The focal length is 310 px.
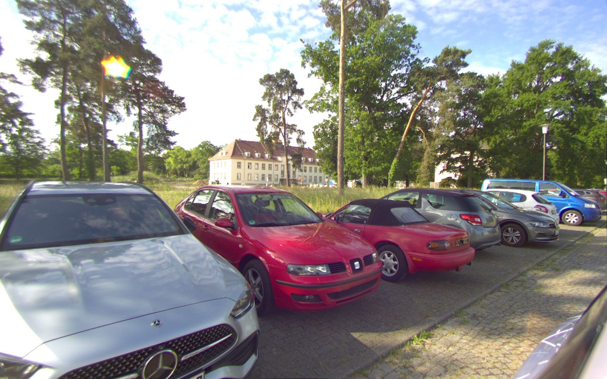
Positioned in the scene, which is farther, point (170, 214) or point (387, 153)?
point (387, 153)

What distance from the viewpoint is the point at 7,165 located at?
244 feet

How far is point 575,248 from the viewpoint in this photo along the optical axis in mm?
8319

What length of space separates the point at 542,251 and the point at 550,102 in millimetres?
63296

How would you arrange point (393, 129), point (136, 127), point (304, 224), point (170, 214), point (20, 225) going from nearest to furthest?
1. point (20, 225)
2. point (170, 214)
3. point (304, 224)
4. point (136, 127)
5. point (393, 129)

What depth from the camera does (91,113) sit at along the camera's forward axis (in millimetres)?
38181

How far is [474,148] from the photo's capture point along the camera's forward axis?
160 ft

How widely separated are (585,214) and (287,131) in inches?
1920

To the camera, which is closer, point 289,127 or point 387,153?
point 387,153

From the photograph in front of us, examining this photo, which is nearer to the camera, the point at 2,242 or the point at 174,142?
the point at 2,242

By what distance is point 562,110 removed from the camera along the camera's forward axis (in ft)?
179

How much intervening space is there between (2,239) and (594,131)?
223 feet

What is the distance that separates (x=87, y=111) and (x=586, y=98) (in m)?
82.1

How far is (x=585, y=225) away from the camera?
13394mm

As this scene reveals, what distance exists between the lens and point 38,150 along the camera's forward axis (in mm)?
79574

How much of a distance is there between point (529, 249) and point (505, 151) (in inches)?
1966

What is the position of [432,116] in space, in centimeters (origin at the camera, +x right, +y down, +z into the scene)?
(1878, -946, 4417)

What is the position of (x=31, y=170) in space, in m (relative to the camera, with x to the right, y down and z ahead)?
(-65.19, -3.57, 76.27)

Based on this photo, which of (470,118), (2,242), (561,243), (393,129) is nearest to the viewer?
(2,242)

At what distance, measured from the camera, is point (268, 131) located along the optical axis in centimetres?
5753

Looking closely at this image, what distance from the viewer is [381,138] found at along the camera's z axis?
48.9 metres

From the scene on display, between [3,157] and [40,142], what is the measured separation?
26.6 ft

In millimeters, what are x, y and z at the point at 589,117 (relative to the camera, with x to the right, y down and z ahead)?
(51143, -11568, 55283)
